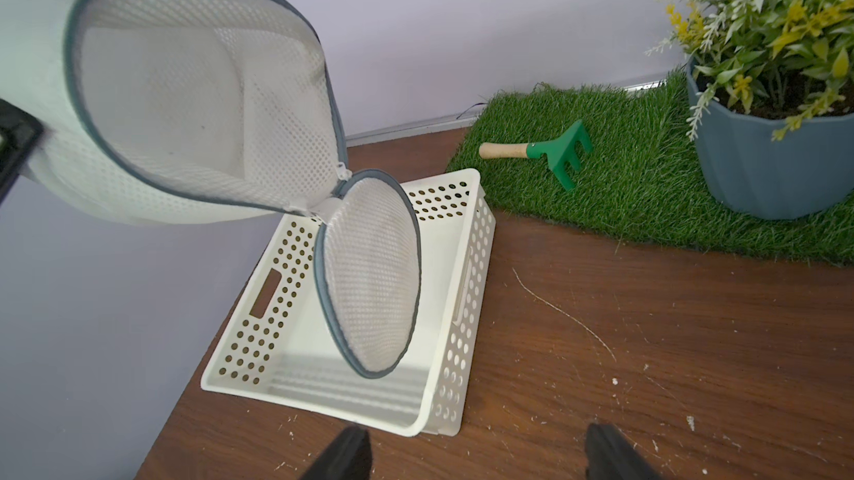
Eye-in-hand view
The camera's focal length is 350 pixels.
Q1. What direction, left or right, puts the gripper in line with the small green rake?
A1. right

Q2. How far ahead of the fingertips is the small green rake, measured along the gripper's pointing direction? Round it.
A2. 35 centimeters

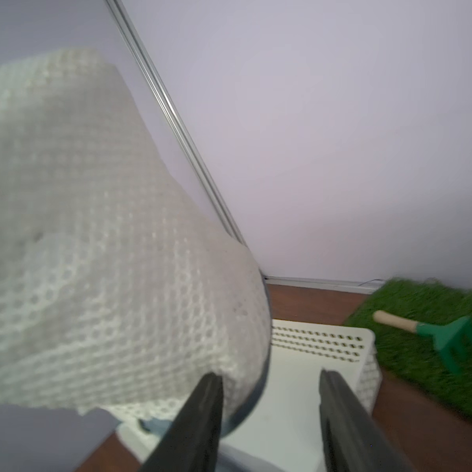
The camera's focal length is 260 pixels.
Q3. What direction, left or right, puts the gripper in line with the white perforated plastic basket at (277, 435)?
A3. right

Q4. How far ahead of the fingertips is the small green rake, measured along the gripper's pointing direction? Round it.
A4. 20 centimeters

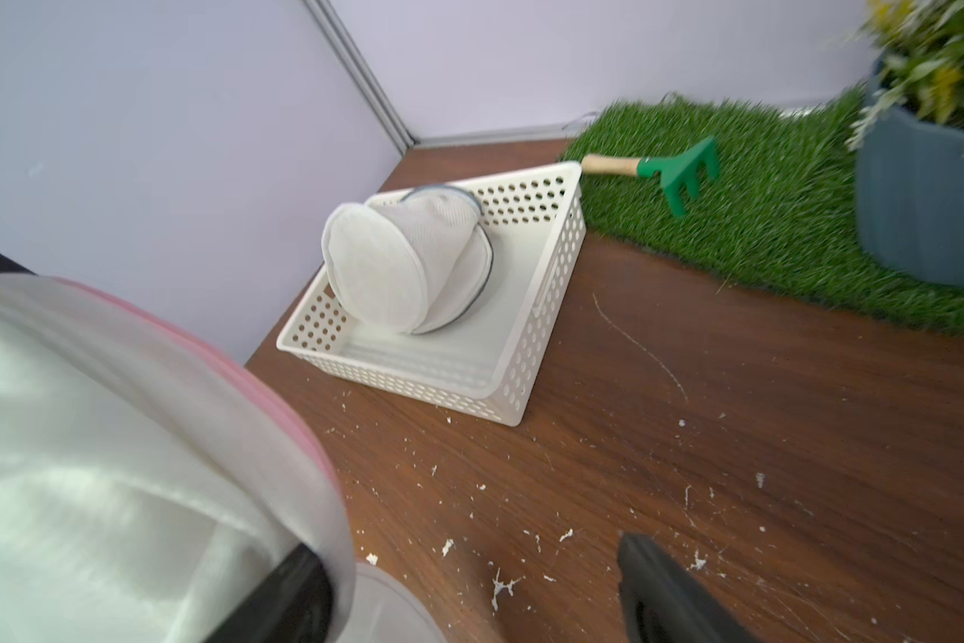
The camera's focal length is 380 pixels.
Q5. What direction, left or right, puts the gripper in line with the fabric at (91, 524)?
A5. left

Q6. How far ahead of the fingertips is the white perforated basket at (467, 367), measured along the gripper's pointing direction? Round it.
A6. 31 centimeters

